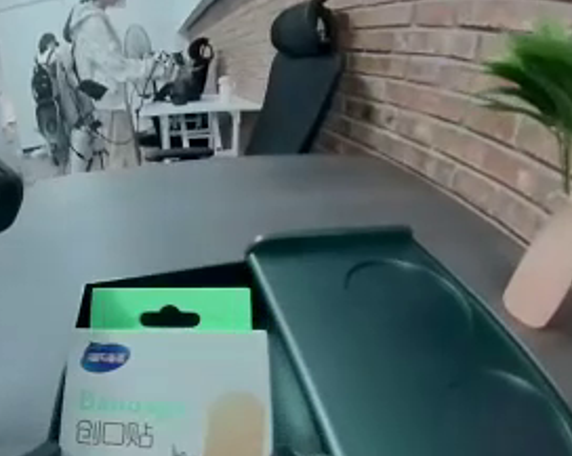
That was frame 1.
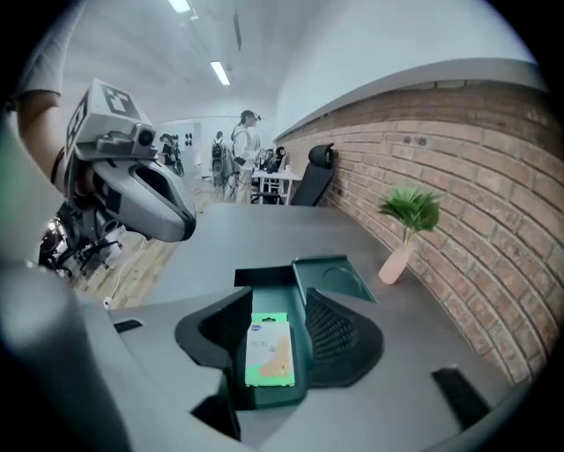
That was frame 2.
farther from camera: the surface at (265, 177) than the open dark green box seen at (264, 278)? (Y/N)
Y

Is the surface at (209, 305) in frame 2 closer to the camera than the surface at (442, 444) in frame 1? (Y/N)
Y

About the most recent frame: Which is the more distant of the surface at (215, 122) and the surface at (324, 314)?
the surface at (215, 122)

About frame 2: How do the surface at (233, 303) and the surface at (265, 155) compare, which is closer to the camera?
the surface at (233, 303)

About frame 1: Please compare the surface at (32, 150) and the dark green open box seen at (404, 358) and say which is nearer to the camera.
the dark green open box seen at (404, 358)

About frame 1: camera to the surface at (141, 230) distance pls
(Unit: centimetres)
39.7 centimeters

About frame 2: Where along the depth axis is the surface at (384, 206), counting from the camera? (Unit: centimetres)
28.9 centimeters

